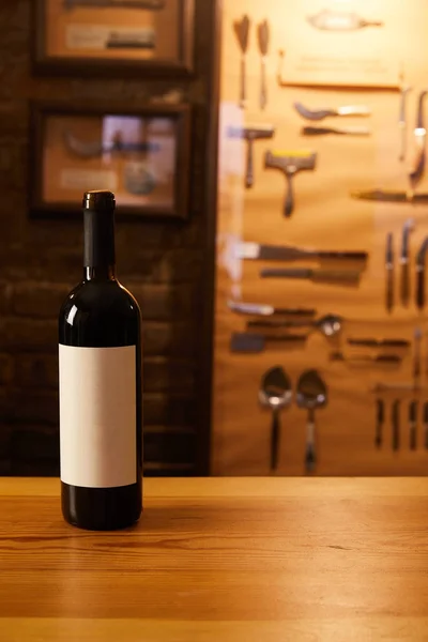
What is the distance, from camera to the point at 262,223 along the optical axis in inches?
86.0

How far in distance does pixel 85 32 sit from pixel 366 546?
178 centimetres

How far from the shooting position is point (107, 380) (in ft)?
2.67

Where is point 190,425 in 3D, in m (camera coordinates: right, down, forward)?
(-0.07, 0.30, 2.21)

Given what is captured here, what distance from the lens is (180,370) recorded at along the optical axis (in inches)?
86.9

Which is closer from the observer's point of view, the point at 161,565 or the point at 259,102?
the point at 161,565

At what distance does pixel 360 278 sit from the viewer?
7.18 ft

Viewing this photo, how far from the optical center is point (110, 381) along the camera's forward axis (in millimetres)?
816

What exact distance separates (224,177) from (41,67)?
589mm

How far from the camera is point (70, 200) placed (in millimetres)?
2191

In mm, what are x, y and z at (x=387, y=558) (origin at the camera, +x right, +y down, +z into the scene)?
(173, 236, 771)

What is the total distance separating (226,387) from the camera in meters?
2.19

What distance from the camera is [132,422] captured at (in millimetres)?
832

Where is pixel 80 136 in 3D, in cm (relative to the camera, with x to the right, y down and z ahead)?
(-37, -52, 218)

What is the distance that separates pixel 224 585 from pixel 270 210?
159 centimetres

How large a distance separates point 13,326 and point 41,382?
0.18 meters

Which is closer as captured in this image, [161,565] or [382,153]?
[161,565]

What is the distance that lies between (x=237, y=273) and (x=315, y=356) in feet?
1.06

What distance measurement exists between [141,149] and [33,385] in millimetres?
739

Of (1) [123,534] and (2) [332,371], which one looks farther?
(2) [332,371]

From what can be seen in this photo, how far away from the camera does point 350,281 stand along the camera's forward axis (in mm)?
2189
